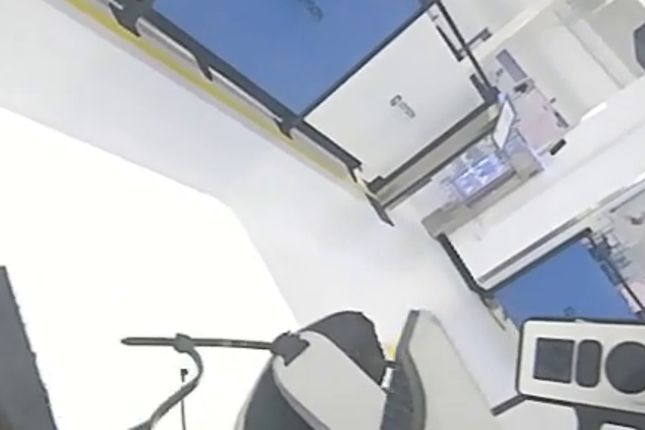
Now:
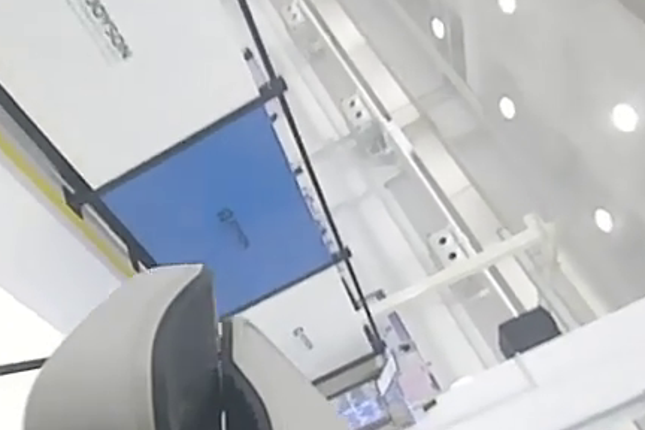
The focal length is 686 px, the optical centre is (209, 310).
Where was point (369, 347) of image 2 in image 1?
[479, 98]
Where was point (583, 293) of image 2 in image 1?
out of view
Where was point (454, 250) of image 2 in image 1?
out of view
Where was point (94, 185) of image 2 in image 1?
out of view
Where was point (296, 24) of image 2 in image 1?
out of view
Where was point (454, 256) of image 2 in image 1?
out of view
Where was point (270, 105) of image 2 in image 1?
out of view
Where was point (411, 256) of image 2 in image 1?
out of view
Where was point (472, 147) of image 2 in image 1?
out of view
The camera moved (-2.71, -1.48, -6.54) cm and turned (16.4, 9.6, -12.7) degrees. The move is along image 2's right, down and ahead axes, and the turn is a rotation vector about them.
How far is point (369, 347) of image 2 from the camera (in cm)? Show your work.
Match in image 1: (479, 98)
Lens distortion: small
Without the rotation = (479, 98) rotated by (-16.4, -9.6, 12.7) degrees = (362, 351)
Parallax in x = 362 - 369 = -7 px, too small to triangulate
Depth ≈ 334.1 cm
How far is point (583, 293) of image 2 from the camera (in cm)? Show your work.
Match in image 1: out of view, so can't triangulate
Depth ≈ 445.6 cm
